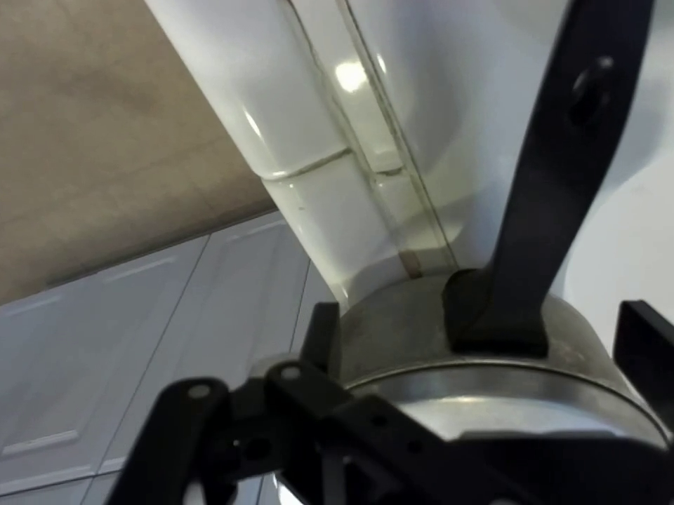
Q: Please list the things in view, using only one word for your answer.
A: Pot, cabinets, countertop, floor, gripper
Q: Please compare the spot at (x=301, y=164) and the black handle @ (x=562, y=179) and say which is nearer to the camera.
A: black handle @ (x=562, y=179)
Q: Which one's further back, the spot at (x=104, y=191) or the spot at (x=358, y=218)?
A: spot at (x=104, y=191)
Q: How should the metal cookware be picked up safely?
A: Grip it firmly by its handle.
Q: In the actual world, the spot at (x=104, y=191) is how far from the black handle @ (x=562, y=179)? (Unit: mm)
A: 1440
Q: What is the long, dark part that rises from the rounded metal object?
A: A black handle
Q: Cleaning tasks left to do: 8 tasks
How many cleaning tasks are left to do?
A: There are 8 cleaning tasks left to do.
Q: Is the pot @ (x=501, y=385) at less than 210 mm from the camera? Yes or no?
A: yes
